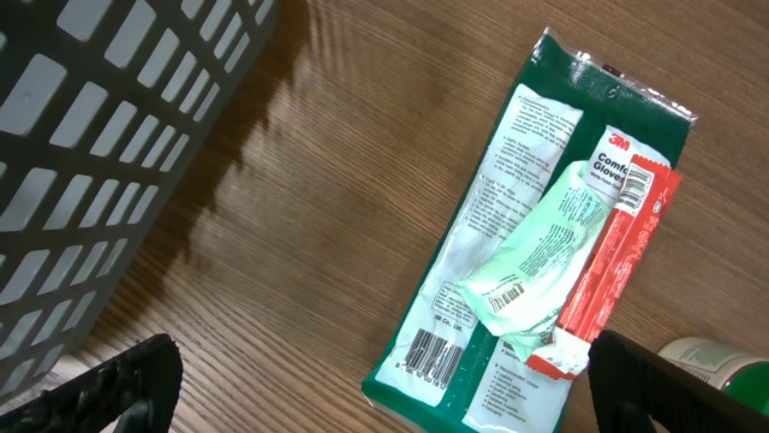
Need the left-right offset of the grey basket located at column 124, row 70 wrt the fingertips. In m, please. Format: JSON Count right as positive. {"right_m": -0.114}
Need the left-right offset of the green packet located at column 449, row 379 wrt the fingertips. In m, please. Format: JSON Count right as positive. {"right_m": 0.044}
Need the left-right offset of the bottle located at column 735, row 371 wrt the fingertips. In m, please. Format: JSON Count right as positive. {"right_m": 0.212}
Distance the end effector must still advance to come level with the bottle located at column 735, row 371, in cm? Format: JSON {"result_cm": 9.9}
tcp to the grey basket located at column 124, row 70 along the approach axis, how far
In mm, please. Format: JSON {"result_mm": 108}
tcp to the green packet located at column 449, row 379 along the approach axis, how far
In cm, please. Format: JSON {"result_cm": 12.2}
